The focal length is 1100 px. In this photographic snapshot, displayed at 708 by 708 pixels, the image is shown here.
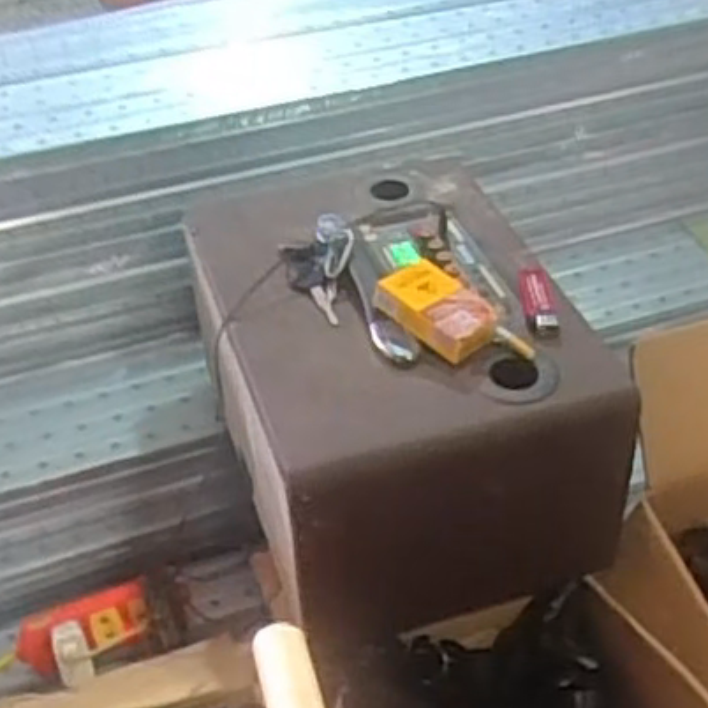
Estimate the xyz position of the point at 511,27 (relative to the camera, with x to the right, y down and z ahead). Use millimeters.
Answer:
(190, -390, 1327)

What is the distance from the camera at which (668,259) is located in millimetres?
1354

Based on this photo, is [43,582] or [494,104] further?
[494,104]

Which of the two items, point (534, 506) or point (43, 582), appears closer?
point (534, 506)

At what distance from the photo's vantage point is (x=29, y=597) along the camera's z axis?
3.797 ft

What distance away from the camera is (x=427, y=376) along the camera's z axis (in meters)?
0.831

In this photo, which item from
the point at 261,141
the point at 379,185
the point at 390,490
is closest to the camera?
the point at 390,490

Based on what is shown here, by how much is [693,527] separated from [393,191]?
43.0cm

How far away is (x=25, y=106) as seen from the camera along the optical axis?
115.7cm

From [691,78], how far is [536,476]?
726mm

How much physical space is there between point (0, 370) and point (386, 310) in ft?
1.627

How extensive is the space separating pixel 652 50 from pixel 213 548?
78.6 cm

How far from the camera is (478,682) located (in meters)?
0.917

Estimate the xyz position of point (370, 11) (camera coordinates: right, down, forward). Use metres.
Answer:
(0.022, -0.421, 1.375)

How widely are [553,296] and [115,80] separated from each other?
1.867ft

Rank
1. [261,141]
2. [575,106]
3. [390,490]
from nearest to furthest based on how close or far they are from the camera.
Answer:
[390,490]
[261,141]
[575,106]

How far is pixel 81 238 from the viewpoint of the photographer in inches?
45.27

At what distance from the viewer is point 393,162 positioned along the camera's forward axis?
124.2 centimetres

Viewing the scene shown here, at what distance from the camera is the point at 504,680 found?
3.030 feet

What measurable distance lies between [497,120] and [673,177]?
273 millimetres

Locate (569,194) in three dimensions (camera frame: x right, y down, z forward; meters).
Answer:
(0.266, -0.196, 1.355)

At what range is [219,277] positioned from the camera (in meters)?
0.922
